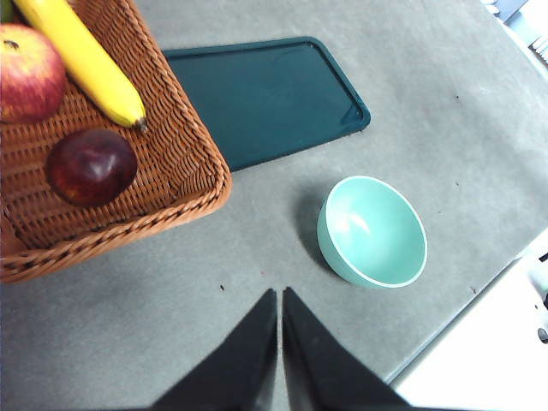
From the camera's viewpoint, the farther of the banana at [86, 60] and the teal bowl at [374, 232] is the teal bowl.
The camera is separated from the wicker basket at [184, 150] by 0.353 metres.
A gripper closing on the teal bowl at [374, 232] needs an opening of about 0.118 metres.
